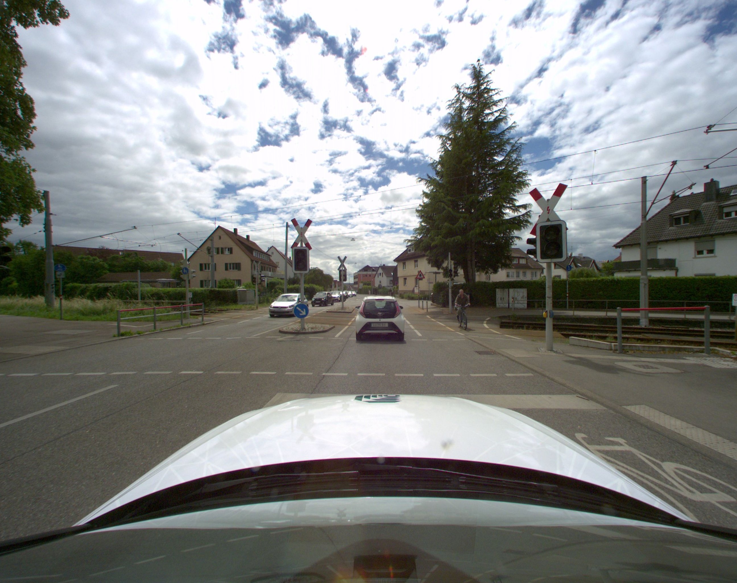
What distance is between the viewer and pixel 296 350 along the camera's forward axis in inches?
287

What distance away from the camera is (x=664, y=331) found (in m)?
11.2

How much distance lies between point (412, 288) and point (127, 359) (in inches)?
1674

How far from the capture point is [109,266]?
54908mm

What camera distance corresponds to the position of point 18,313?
1732 cm

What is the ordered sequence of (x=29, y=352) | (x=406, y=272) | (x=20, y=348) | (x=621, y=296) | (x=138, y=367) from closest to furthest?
(x=138, y=367) → (x=29, y=352) → (x=20, y=348) → (x=621, y=296) → (x=406, y=272)

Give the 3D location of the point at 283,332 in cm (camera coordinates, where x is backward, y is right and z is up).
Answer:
(-1026, -337, -158)

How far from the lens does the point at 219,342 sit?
8937 mm

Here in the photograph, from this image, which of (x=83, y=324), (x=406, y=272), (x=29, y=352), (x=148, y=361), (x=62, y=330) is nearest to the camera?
(x=148, y=361)

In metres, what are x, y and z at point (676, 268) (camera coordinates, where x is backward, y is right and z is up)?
(-25.54, 28.00, 1.92)

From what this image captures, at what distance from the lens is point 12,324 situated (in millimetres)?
12953

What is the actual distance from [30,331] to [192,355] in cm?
1023

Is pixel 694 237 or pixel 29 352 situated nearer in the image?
pixel 29 352

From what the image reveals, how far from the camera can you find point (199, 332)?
1115 centimetres

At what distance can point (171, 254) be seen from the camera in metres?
71.6

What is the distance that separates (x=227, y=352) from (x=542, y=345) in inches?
336

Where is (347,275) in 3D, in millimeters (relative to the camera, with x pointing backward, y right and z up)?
(-23603, -2259, 1232)

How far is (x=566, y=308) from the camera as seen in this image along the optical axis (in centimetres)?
1545

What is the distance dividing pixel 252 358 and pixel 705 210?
130 feet

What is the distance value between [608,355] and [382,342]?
5.65 metres

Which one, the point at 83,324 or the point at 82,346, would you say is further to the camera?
the point at 83,324

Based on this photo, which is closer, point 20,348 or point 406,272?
point 20,348

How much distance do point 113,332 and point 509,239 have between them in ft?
75.3
